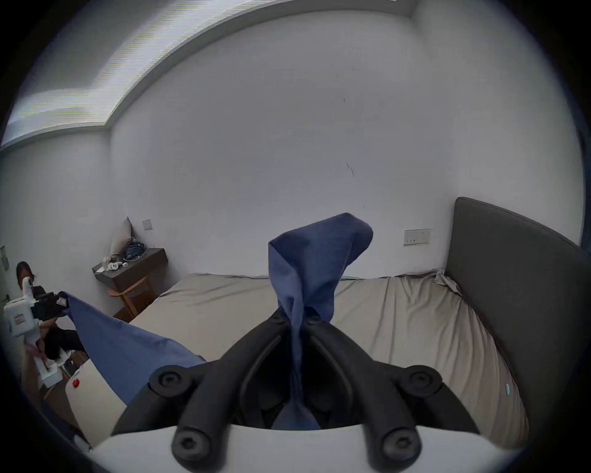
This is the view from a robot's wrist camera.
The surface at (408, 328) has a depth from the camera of 58.5cm.
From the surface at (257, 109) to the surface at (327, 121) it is 40.8cm.
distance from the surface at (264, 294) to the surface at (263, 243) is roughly 31.9cm
